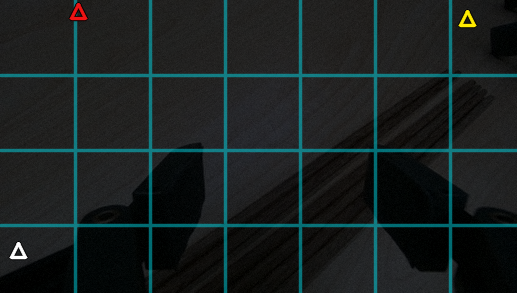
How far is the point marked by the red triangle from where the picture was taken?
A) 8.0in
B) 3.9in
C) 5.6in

A

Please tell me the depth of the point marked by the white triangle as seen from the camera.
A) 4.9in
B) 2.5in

A

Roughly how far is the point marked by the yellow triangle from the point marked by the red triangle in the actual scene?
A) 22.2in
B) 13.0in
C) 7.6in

B

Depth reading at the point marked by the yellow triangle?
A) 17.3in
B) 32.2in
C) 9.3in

C

